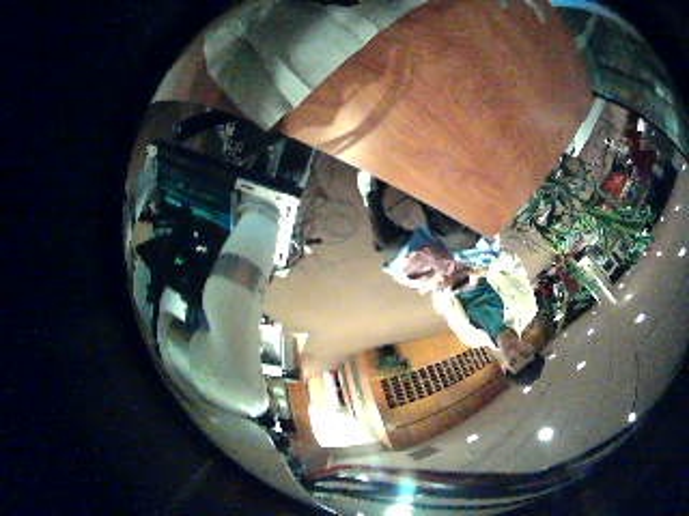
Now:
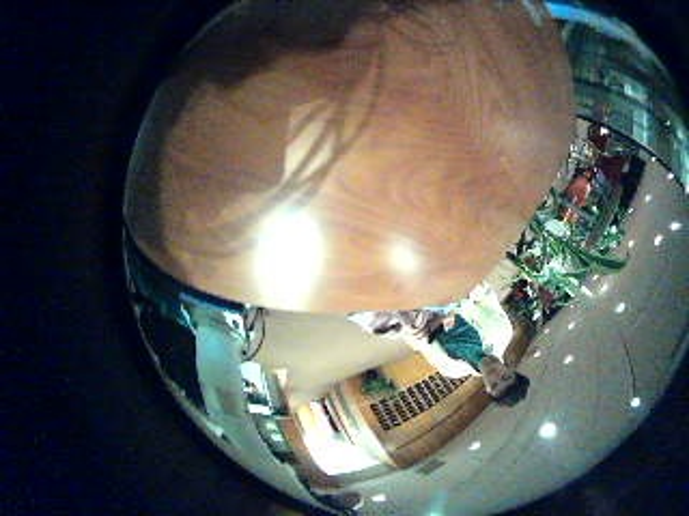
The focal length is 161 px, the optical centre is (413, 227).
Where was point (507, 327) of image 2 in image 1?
[531, 303]
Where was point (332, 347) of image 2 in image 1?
[356, 314]
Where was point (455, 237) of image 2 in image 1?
[487, 142]
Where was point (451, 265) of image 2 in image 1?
[484, 173]
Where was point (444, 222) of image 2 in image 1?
[479, 123]
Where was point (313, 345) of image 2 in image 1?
[338, 309]
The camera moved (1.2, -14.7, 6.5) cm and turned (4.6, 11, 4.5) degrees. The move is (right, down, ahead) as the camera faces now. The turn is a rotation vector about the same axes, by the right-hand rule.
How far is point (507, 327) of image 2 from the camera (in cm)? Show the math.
In image 1: (531, 303)
Lens distortion: too large to triangulate
Depth by eye ≈ 68.7 cm
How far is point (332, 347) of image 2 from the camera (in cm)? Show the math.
In image 1: (356, 314)
Lens distortion: too large to triangulate
Depth by eye ≈ 172.0 cm
